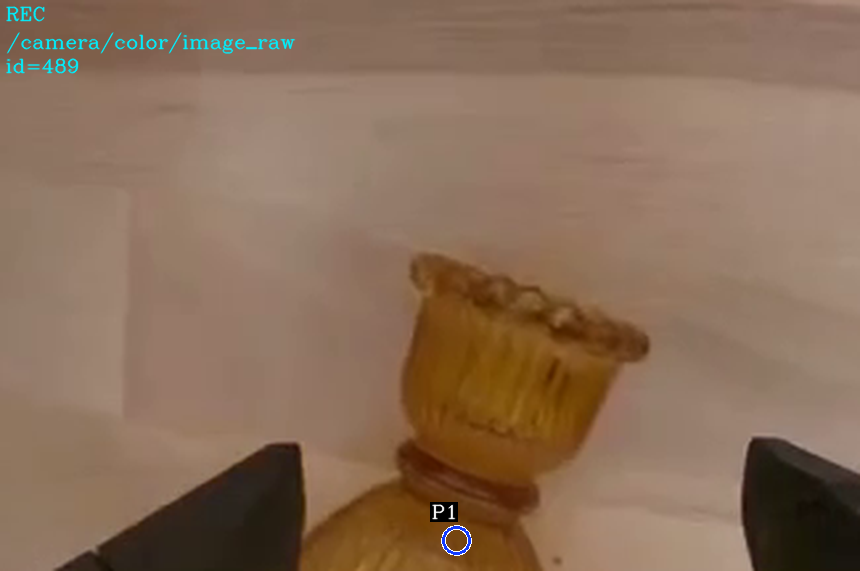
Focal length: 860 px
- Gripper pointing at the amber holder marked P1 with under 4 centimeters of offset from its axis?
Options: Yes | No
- Yes
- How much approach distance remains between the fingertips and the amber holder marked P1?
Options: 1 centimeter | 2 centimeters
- 2 centimeters
